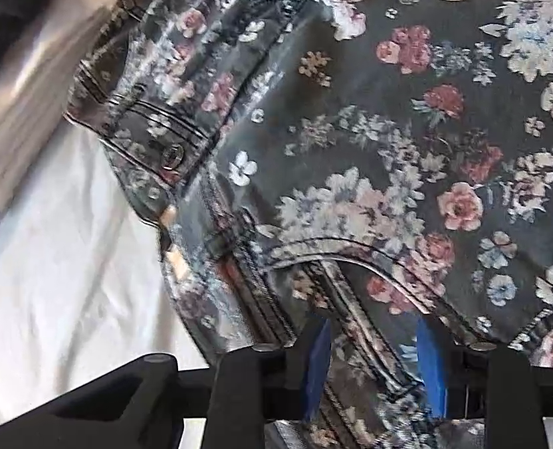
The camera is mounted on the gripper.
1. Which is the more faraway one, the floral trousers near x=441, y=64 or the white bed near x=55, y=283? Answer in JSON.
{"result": "white bed"}
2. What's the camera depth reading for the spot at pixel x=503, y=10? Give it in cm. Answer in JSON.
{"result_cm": 19}
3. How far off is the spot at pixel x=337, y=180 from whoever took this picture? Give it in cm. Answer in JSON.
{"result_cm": 22}
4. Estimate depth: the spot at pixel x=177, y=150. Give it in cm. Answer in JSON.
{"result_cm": 30}
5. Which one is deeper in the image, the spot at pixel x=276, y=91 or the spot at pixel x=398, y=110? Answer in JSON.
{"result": "spot at pixel x=276, y=91"}
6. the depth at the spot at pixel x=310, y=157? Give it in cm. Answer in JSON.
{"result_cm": 23}
